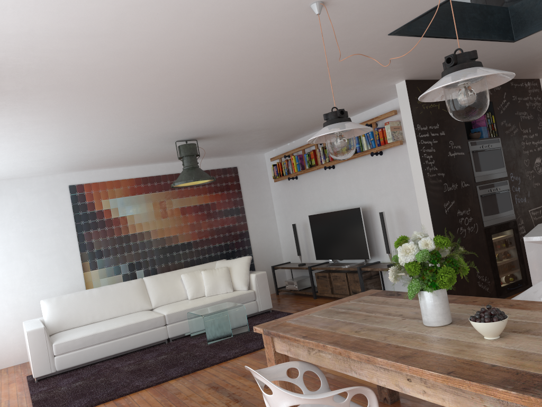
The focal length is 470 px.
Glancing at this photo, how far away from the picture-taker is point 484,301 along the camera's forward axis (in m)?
2.46

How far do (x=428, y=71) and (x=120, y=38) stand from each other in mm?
3160

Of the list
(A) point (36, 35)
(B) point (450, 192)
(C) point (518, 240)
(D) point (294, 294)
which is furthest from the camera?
(D) point (294, 294)

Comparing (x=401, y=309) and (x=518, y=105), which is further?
(x=518, y=105)

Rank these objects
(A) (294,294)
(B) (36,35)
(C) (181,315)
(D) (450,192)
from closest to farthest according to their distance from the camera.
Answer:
(B) (36,35), (D) (450,192), (C) (181,315), (A) (294,294)

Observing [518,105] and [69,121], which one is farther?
[518,105]

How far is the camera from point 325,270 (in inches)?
293

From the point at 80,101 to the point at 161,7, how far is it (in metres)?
1.60

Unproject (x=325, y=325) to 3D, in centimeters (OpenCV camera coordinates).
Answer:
(29, 66, 255)

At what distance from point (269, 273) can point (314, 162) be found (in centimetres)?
240

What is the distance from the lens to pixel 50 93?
335 centimetres

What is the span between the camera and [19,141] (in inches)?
179

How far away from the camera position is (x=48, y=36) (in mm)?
2482

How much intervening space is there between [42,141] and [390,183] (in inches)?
159

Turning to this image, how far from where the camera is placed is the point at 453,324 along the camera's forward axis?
2.14 metres

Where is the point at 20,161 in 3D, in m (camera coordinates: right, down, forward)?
(-2.92, -0.49, 5.48)

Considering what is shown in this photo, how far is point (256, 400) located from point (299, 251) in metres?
4.10

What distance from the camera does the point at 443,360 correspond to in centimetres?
173

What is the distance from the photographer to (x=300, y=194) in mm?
7745

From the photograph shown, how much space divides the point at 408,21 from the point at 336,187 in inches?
152

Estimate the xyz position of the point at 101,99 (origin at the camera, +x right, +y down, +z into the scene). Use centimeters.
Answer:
(-134, -82, 372)

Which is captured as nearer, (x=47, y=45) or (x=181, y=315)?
(x=47, y=45)

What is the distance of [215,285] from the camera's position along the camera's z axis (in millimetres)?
6550
